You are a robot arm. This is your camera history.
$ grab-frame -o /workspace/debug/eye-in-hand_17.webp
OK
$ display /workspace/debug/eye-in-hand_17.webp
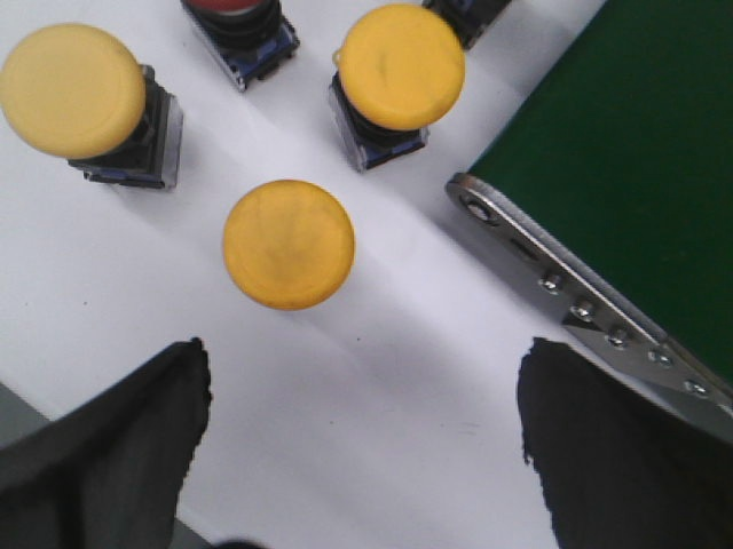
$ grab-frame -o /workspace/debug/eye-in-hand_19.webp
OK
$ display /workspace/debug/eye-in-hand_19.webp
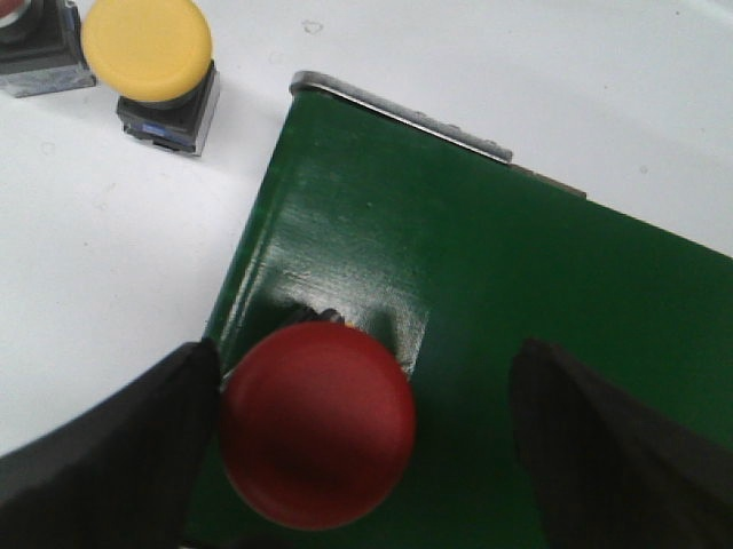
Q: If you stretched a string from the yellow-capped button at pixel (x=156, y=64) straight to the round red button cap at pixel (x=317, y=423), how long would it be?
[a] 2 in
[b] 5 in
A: b
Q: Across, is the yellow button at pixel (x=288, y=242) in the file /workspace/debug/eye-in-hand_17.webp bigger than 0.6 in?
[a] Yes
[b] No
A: a
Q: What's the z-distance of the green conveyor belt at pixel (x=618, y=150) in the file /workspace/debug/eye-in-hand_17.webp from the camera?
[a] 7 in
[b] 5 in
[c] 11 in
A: a
